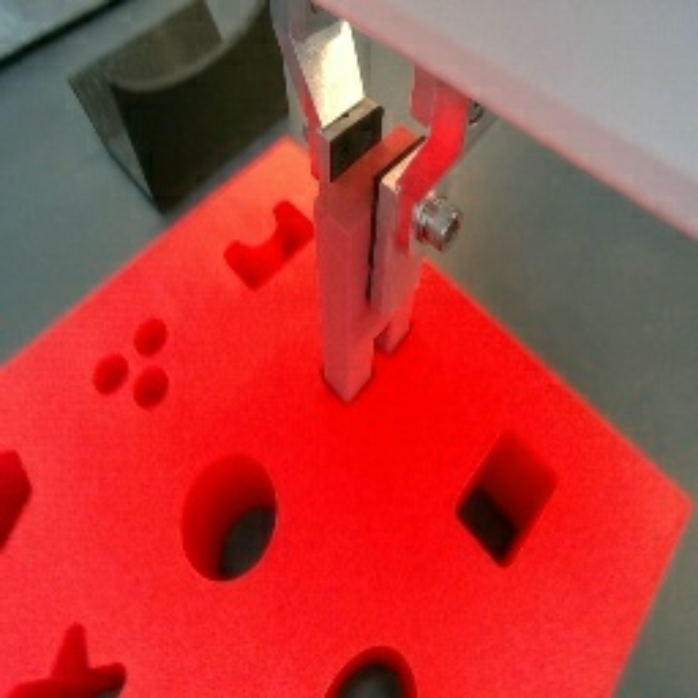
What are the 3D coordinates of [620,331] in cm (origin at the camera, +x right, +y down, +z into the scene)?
(15.9, -0.9, 24.1)

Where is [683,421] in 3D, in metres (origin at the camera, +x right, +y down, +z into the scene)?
(0.176, 0.027, 0.217)

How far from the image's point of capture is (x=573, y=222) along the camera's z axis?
0.910 ft

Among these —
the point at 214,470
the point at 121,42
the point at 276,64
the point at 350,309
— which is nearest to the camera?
the point at 350,309

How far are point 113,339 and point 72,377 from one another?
2.0cm

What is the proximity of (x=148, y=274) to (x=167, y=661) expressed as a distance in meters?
0.130

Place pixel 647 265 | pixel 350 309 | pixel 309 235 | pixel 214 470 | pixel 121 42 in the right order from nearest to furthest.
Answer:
pixel 350 309 → pixel 214 470 → pixel 309 235 → pixel 647 265 → pixel 121 42

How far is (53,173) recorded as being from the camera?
1.043 ft

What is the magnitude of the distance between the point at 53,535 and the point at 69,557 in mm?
10

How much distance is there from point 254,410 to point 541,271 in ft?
0.621

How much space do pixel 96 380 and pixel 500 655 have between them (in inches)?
6.91

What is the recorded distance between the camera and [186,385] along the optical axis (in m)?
0.179

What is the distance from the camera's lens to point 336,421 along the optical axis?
0.170 meters

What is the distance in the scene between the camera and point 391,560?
0.147 m

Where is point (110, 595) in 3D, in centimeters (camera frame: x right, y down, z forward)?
(-7.9, 6.3, 14.5)

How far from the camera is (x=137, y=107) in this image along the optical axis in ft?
0.822

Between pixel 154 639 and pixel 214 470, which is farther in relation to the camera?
pixel 214 470

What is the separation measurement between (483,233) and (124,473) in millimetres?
229

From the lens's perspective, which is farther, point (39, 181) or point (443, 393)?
point (39, 181)

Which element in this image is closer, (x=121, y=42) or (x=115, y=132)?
(x=115, y=132)

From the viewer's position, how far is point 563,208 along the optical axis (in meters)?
0.283

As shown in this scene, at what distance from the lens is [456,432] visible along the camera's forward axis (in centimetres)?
16.6

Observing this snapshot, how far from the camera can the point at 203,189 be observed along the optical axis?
30.5cm
